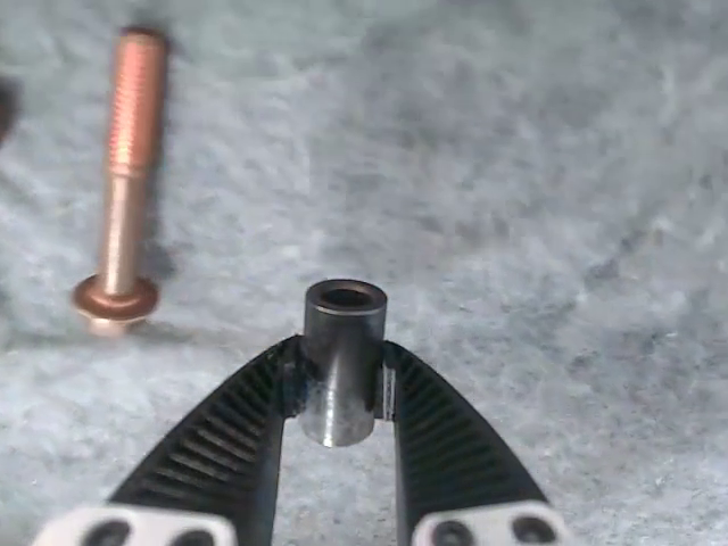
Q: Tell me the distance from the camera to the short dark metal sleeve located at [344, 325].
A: Roughly 4.2 in.
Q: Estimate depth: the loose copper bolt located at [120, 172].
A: Roughly 4.8 in.
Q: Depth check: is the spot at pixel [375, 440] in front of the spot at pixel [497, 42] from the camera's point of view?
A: No.
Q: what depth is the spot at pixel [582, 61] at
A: Roughly 4.5 in.
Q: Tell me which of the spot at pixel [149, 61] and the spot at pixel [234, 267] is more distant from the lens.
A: The spot at pixel [234, 267].
